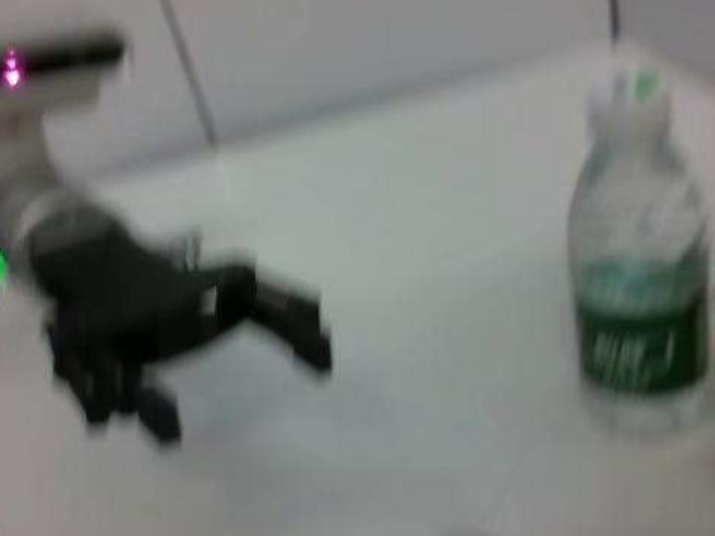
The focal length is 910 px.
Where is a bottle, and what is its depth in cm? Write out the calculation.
Pixel: (640, 221)
Opposite edges: (570, 252), (708, 252)
Apparent size = 708 - 570 = 138 px
Physical size ≈ 5.7 cm
Depth = focal length · physical size / apparent size = 910 · 5.7 / 138 = 37.6 cm
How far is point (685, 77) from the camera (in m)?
0.80
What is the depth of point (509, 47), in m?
0.88
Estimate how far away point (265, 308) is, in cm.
41.7
